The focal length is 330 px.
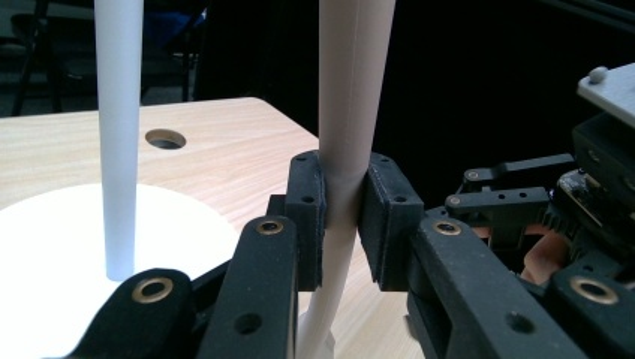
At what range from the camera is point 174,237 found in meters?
0.291

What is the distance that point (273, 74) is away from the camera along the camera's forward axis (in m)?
1.519

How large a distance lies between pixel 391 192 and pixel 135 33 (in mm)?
144

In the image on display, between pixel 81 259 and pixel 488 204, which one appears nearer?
pixel 488 204

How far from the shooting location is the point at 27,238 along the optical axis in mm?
241

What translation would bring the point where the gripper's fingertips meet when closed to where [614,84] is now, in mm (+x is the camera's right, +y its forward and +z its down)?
(116, 25, -42)

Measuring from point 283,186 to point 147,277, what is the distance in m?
0.375

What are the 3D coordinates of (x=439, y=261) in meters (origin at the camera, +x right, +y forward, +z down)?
(0.024, 0.064, 0.016)

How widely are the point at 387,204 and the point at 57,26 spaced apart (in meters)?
1.341

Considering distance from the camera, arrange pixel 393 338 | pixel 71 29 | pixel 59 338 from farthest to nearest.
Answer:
pixel 71 29, pixel 393 338, pixel 59 338

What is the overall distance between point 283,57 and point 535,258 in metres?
1.537

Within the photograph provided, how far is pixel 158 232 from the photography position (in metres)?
0.289

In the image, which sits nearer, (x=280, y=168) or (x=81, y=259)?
(x=81, y=259)

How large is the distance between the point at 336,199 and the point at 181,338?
0.188 feet

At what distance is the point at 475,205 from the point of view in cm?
18.1

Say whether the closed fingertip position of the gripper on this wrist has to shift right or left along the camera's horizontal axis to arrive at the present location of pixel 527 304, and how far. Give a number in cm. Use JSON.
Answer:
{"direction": "right", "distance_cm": 2.4}

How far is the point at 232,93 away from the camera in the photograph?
1658 millimetres

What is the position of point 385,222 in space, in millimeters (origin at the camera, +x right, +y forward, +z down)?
(17, 82, 11)

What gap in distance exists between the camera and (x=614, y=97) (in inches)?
5.25

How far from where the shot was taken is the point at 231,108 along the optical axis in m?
0.566

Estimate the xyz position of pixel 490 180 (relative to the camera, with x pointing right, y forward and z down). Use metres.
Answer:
(0.103, 0.193, 0.000)

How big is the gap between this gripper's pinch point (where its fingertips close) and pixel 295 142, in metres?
0.447

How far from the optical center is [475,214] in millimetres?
186

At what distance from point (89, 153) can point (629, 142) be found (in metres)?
0.440

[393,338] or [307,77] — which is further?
[307,77]

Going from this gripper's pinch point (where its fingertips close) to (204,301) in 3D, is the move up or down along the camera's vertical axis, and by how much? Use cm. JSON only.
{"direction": "down", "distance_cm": 2.3}

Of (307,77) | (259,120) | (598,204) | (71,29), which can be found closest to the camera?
(598,204)
